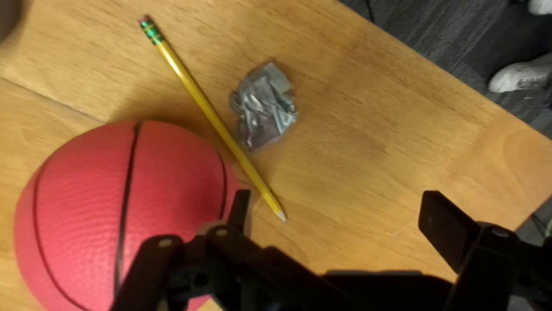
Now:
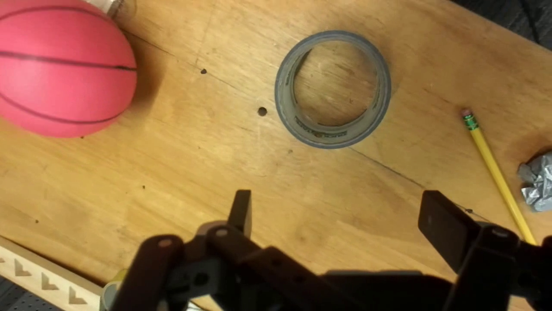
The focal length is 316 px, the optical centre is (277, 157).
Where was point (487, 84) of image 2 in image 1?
out of view
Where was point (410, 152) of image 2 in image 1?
[92, 82]
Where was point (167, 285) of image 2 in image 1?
on the gripper
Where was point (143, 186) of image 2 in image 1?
out of view
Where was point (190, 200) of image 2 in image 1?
out of view
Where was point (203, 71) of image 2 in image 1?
out of view
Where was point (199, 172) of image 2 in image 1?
out of view
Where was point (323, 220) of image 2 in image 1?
[6, 190]
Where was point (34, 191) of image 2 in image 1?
out of view
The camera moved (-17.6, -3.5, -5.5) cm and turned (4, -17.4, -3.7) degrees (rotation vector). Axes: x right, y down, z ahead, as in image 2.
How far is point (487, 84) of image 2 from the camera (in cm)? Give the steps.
In image 1: out of view, so can't triangulate
Estimated depth ≈ 26.3 cm
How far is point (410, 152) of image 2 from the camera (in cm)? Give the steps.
In image 1: (92, 82)
Lens distortion: small
Without the rotation = (92, 82) rotated by (-4, 17.4, 3.7) degrees = (210, 105)
Shift in x = 210 − 410 = -200 px
Pixels from centre = 210 − 277 = -67 px
Depth = (focal length × move right − pixels from centre × move ahead) / shift = (316 × (-17.6) − (-67) × (-5.5)) / (-200) = (-5561.6 − 368.5) / (-200) = -5930.1 / (-200) = 29.7 cm
